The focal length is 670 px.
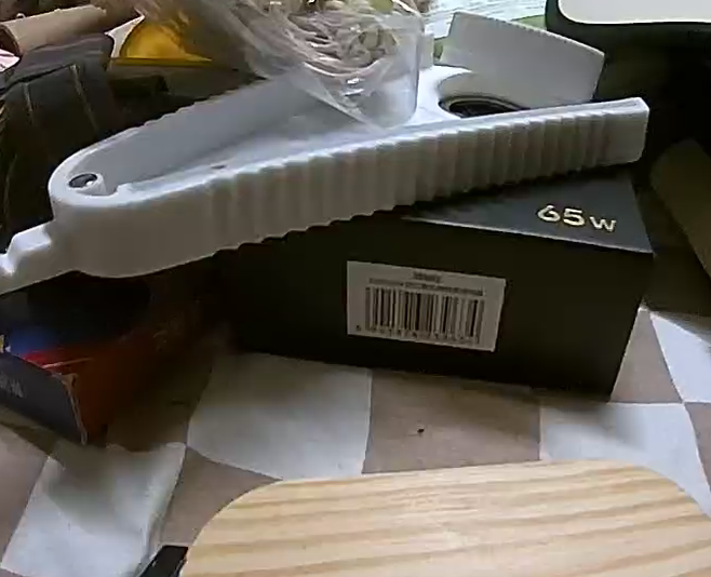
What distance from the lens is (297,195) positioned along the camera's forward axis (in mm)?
130

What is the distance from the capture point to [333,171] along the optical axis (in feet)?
0.427

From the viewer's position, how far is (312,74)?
0.521 feet

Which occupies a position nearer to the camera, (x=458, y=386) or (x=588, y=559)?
(x=588, y=559)

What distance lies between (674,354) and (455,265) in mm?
69

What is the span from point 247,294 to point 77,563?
72 mm

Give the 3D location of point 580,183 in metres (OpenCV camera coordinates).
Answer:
(0.055, -0.027, 0.157)

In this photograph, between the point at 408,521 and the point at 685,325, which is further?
the point at 685,325

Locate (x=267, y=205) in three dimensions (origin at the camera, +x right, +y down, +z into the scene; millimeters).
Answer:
(-17, -16, 127)

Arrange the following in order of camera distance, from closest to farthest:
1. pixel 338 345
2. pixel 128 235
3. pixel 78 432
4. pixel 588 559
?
pixel 588 559 → pixel 128 235 → pixel 78 432 → pixel 338 345

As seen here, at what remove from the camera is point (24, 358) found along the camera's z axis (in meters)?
0.137

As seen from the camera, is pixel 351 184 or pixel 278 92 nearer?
pixel 351 184

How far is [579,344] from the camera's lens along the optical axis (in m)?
0.146

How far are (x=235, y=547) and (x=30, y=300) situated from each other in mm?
93

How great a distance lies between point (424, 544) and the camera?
3.51 inches

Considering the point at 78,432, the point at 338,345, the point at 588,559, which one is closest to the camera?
the point at 588,559

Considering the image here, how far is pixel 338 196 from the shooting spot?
133 millimetres

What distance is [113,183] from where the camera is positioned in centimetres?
13.2

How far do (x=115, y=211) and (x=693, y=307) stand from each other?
15.6 centimetres

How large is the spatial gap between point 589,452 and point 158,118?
0.127m

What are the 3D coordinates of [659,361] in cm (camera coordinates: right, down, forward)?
(7.9, 1.8, 15.9)

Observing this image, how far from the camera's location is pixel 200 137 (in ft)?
0.496

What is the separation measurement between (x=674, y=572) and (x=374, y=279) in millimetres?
89
